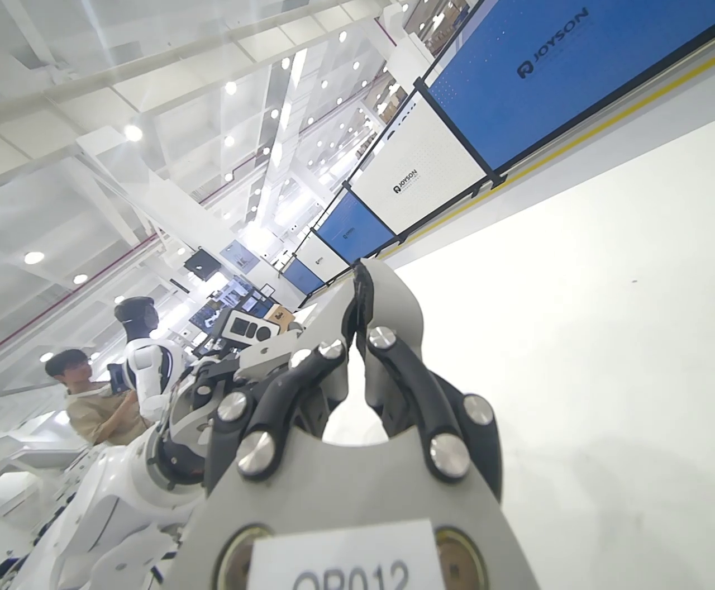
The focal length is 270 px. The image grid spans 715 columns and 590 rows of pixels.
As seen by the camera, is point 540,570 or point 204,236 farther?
point 204,236

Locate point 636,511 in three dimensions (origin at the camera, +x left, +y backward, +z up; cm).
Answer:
(-15.1, -13.7, -12.6)

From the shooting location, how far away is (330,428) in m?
0.430

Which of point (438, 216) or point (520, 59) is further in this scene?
point (438, 216)

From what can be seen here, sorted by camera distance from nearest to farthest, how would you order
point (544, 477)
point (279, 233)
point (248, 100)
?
point (544, 477) → point (248, 100) → point (279, 233)

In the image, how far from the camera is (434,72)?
6.416ft

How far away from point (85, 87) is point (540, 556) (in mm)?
6671

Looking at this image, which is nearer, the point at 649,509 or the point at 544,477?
the point at 649,509

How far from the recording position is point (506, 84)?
1.811 meters

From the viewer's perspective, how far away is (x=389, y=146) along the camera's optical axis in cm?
255.2

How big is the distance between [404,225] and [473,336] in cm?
305.1

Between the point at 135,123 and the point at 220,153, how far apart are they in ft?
7.262

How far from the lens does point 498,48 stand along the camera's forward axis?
1.697m

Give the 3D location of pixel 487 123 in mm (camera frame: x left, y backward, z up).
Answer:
(-1022, -2040, 1298)

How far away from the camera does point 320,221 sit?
3925 mm

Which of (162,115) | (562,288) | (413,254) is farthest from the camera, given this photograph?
(162,115)

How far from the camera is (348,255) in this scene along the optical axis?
167.63 inches

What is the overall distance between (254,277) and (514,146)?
4.681m

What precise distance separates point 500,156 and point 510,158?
8.0cm

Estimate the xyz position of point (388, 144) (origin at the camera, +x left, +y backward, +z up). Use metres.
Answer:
(-0.280, -2.541, 1.410)

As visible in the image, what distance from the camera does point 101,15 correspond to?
351.4 cm

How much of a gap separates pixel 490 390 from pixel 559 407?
0.204ft

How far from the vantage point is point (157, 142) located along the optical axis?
4995 mm
